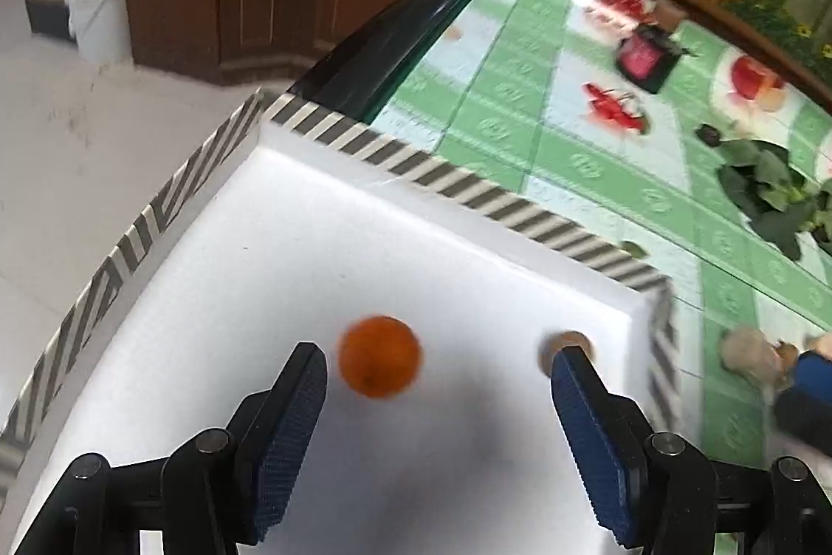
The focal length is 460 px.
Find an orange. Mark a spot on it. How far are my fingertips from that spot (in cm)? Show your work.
Where the fingertips would meet: pixel (436, 364), depth ≈ 13.1 cm
Orange: pixel (381, 356), depth ≈ 15.6 cm
Ahead = object depth − fingertip depth = 15.6 − 13.1 = 2.5 cm
Right of the fingertips ≈ -2.0 cm
Down from the fingertips ≈ 0.4 cm
Distance = √(ahead² + right² + down²) = √(2.5² + (-2.0)² + 0.4²) = 3.2 cm
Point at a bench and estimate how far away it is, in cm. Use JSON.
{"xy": [517, 81], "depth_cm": 34.5}
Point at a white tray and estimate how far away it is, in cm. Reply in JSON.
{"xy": [414, 236], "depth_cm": 21.7}
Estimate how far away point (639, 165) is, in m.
0.32
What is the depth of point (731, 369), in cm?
22.8
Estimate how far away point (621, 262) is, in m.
0.21
